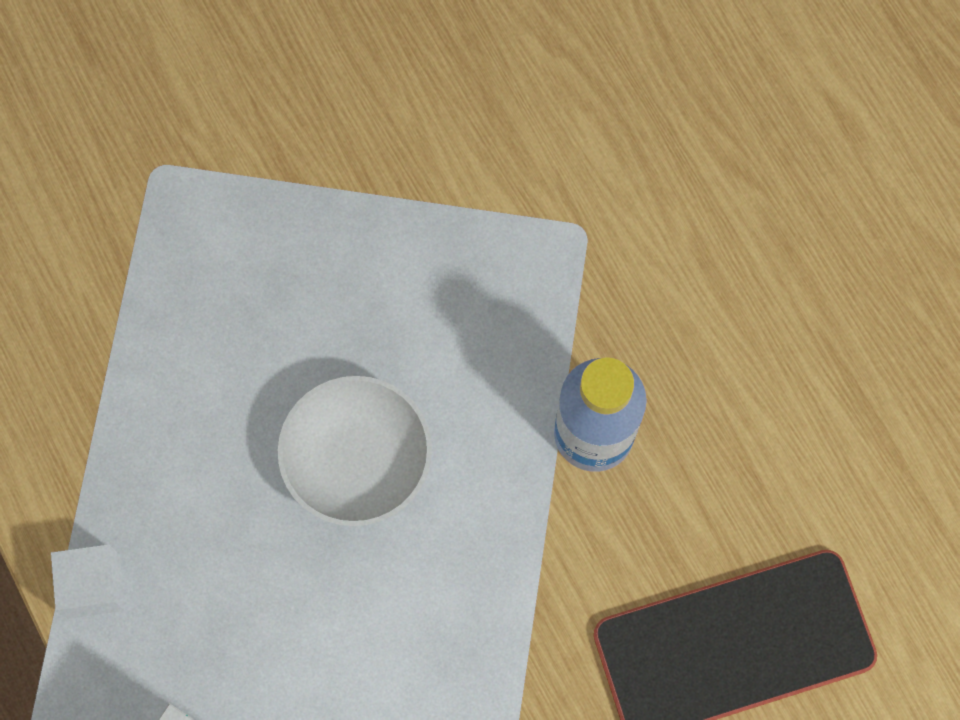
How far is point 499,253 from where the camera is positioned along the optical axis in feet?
3.889

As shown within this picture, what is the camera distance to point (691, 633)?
43.68 inches

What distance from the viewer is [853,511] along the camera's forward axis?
1.140 meters

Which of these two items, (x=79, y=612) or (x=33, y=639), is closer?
(x=79, y=612)

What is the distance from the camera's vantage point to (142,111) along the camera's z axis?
121.2cm

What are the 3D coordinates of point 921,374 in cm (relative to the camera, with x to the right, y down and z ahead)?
(27.9, 0.9, 116.5)

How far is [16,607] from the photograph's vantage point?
2.020 m

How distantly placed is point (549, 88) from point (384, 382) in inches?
9.31

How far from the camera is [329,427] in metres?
1.147

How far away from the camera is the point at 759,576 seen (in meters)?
1.120

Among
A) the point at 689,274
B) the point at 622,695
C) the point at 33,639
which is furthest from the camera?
the point at 33,639

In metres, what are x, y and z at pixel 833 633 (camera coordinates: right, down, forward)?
(0.213, 0.165, 1.110)

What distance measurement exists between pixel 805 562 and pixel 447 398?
0.243 metres

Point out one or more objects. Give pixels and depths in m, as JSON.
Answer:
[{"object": "bottle", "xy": [599, 414], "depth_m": 1.053}]

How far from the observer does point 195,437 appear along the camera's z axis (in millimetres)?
1150

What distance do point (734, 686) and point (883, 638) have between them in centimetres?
9.8

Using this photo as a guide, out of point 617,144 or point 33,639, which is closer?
point 617,144

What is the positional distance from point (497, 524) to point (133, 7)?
42.7 cm
